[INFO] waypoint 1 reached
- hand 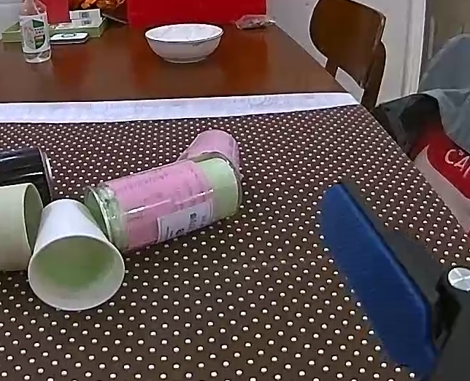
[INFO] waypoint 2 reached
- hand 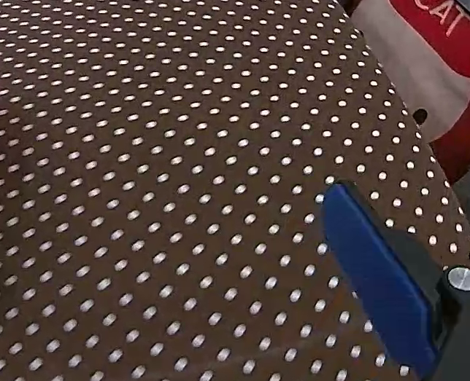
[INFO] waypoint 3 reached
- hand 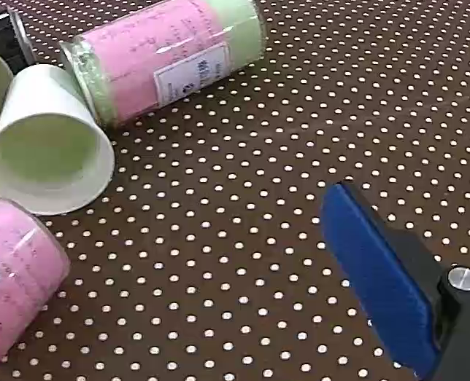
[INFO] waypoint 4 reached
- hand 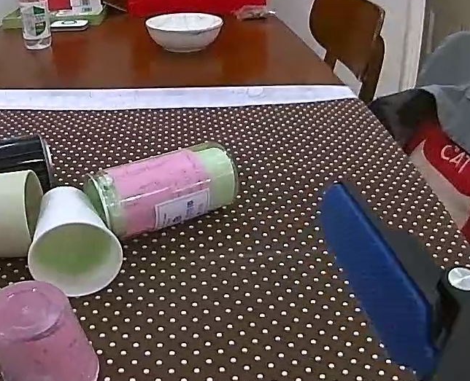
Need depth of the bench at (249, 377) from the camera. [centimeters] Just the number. 30.3
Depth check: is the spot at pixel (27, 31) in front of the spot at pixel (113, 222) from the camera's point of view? No
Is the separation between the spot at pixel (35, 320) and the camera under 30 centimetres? Yes
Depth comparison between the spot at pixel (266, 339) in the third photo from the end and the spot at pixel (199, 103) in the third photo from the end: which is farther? spot at pixel (199, 103) in the third photo from the end
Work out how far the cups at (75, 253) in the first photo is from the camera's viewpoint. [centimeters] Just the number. 34.4
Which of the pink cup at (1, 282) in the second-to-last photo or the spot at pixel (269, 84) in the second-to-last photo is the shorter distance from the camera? pink cup at (1, 282) in the second-to-last photo
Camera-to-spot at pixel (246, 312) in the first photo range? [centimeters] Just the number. 35.7
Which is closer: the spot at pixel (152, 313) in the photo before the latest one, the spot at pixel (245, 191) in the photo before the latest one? spot at pixel (152, 313) in the photo before the latest one
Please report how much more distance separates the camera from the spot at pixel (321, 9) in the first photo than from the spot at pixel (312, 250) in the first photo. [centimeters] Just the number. 83.5
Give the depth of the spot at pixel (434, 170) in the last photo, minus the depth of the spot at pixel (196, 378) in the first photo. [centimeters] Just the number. 46.6
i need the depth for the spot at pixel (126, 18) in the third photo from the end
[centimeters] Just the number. 28.2
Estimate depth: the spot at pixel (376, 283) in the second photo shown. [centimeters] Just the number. 9.5
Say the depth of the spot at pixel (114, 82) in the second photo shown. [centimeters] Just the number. 25.0
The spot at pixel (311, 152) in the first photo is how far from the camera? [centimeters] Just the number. 57.7
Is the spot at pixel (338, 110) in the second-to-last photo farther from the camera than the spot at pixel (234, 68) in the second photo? Yes
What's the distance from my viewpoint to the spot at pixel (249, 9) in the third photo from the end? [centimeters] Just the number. 28.5
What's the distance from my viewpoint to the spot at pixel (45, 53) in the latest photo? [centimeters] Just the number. 87.8
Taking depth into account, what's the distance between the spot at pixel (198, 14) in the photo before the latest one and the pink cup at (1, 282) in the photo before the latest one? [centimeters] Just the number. 20.4
